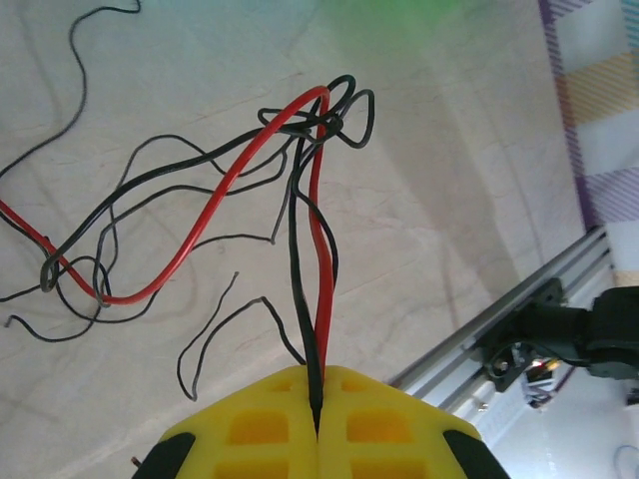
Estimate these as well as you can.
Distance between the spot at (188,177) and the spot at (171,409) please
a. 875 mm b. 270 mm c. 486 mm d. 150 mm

d.

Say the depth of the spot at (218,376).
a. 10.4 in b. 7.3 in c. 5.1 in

a.

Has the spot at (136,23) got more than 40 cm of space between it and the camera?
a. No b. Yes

a.

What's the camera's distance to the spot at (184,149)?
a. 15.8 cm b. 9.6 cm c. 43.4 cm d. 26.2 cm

d.

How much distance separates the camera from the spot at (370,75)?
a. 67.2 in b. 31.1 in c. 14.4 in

c.

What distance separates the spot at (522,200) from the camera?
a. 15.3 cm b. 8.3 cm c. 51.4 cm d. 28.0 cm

c.

